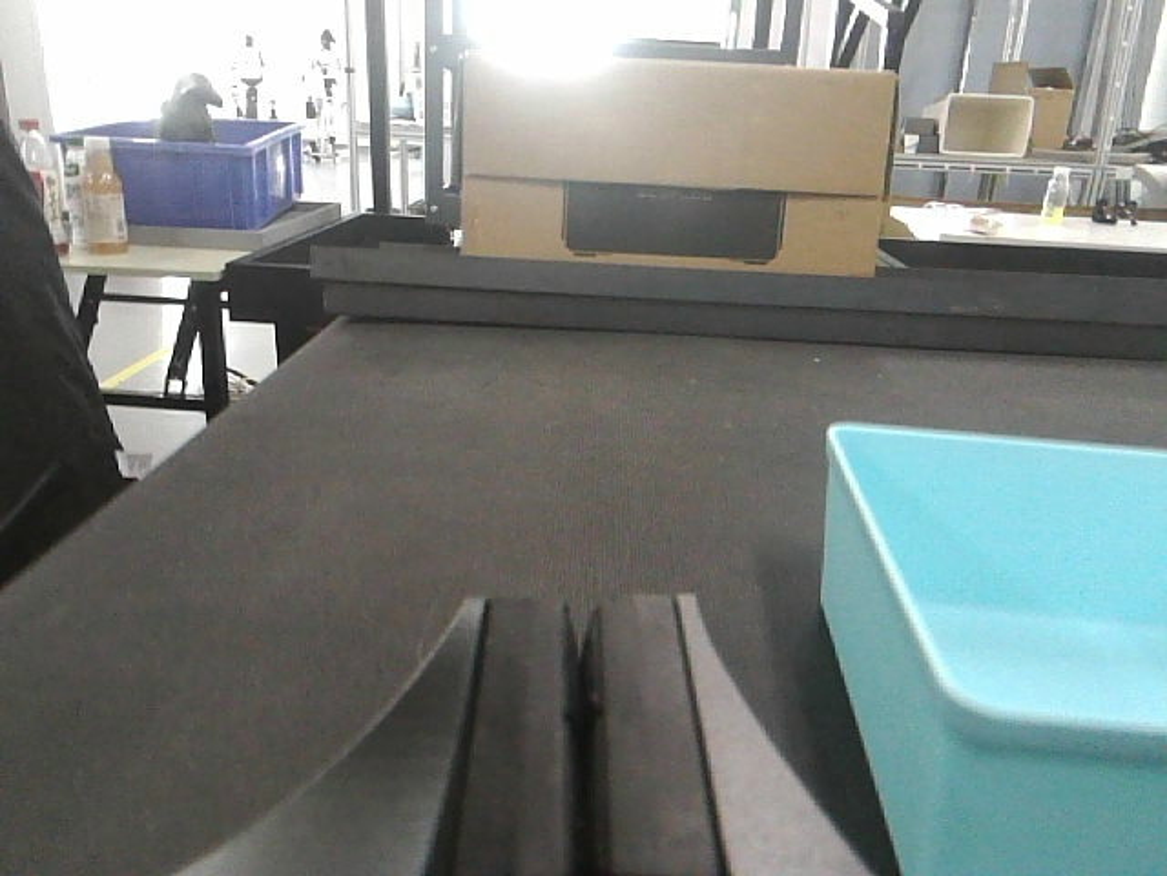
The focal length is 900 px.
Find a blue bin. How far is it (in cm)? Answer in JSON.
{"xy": [994, 566], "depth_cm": 48.5}
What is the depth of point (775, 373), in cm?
89.1
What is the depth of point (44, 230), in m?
0.989
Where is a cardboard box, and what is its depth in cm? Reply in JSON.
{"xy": [642, 163], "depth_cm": 99.7}
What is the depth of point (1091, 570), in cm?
48.0
